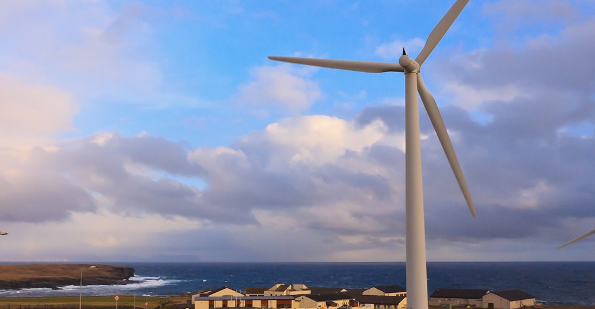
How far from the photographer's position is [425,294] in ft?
86.1

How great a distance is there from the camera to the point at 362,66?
31476 mm

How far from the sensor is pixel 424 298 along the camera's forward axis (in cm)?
2650

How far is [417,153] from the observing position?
2752cm

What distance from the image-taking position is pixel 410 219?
88.2 feet

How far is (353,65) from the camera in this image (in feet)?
103

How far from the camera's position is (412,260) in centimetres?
2660

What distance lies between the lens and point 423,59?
31.0 metres
